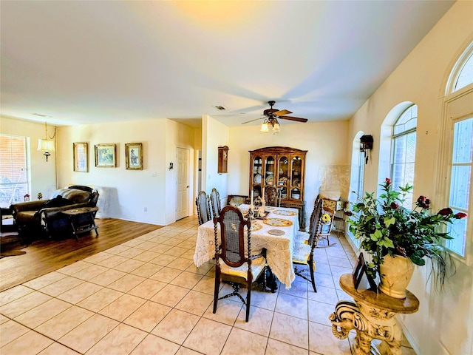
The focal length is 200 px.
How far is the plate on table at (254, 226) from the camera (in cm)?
244.7
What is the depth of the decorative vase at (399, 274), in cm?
133.2
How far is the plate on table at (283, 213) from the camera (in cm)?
322.2
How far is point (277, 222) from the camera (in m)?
2.654
